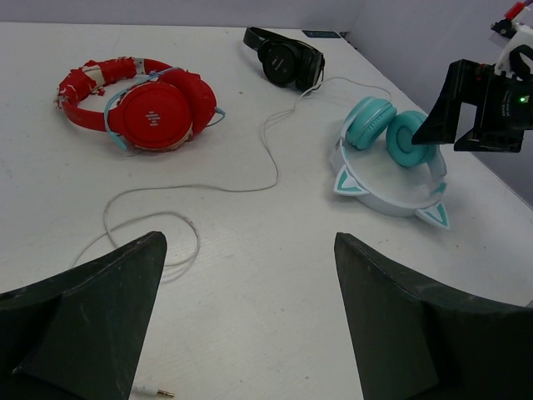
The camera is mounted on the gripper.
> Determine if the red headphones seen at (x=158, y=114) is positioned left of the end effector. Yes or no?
Yes.
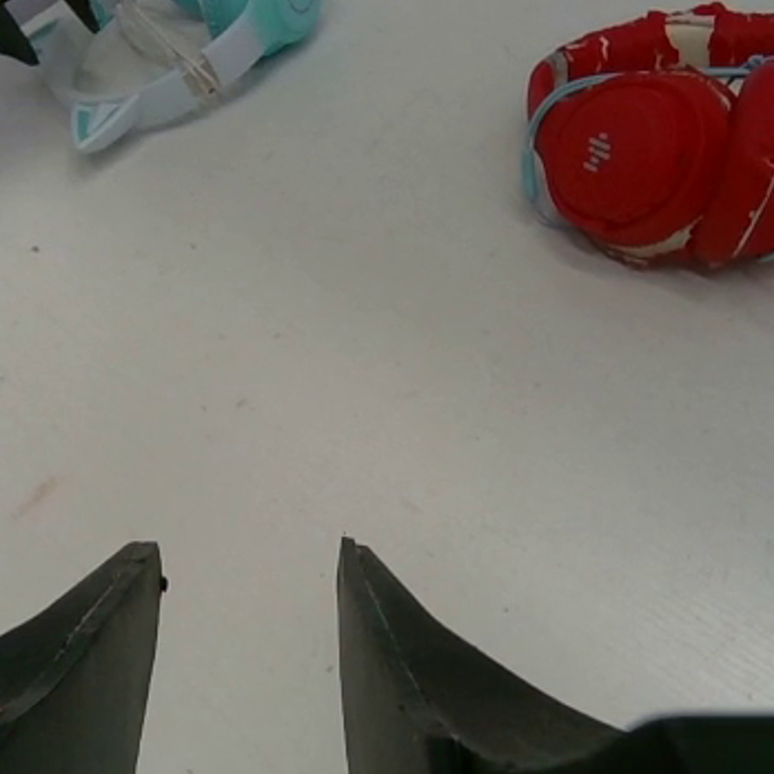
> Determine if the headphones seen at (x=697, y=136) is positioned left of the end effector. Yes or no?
No.
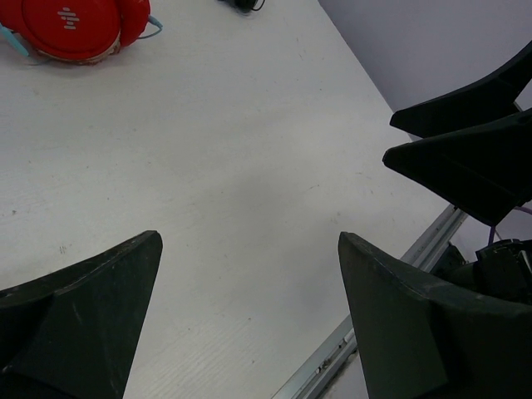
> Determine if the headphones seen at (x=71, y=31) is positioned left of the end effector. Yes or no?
Yes.
